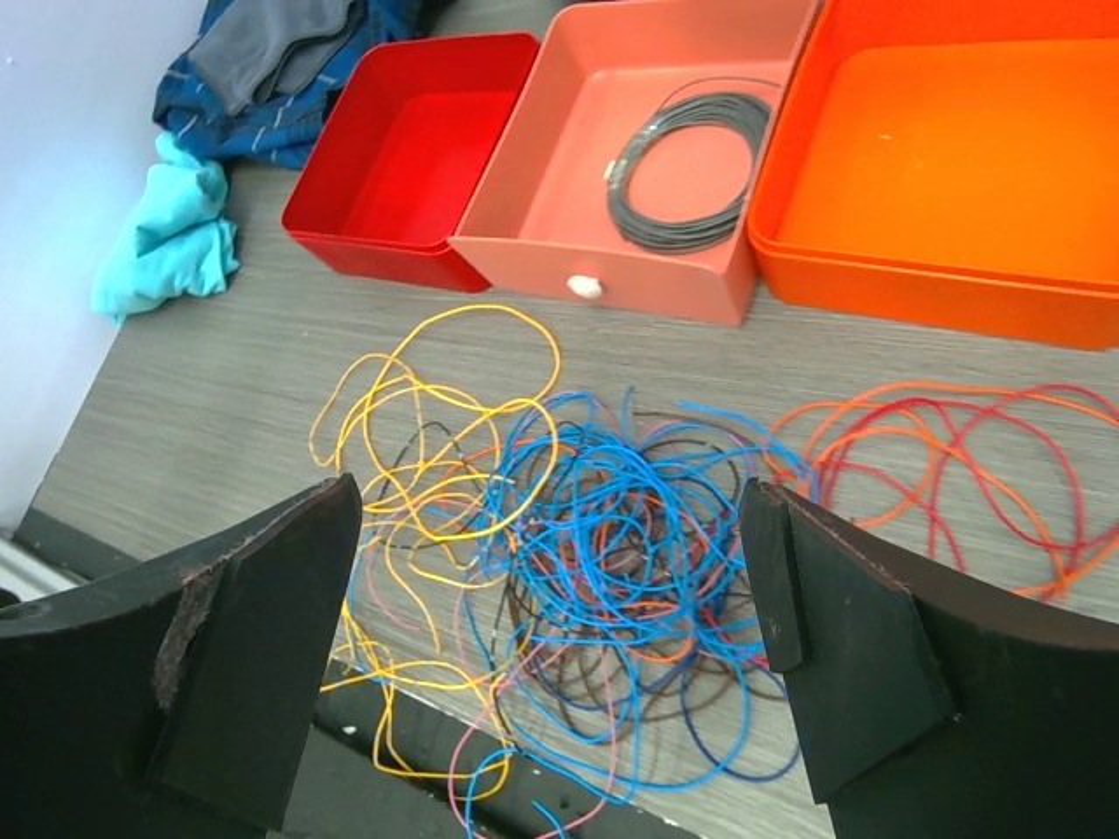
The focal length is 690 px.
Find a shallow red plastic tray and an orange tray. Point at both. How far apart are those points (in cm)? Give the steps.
Shallow red plastic tray: pixel (387, 184), depth ~ 58.4 cm
Orange tray: pixel (938, 187), depth ~ 37.7 cm
Gap in the image plane ~ 36.6 cm
Depth gap = 58.4 - 37.7 = 20.7 cm
Straight-line distance = sqrt(gap in the image plane**2 + depth gap**2) = sqrt(36.6**2 + 20.7**2) = 42.0 cm
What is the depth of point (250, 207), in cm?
66.4
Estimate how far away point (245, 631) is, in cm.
9.8
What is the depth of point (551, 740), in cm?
36.3
